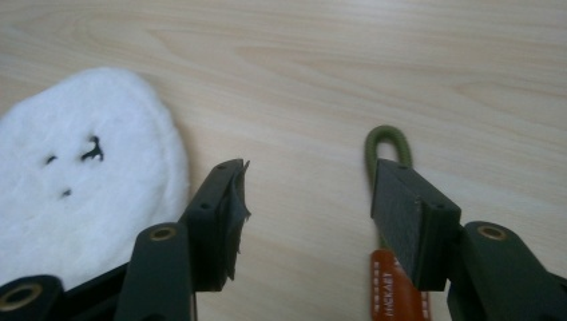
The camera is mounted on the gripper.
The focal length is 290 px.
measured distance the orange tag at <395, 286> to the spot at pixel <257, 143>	0.108 m
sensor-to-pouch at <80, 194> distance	0.165 m
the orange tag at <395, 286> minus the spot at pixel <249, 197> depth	-0.036 m
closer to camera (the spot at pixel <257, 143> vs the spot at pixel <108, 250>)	the spot at pixel <108, 250>
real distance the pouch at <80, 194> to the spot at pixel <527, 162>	0.246 m
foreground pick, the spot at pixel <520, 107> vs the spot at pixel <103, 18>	the spot at pixel <520, 107>
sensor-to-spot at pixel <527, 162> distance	0.154 m
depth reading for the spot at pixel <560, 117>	0.160 m
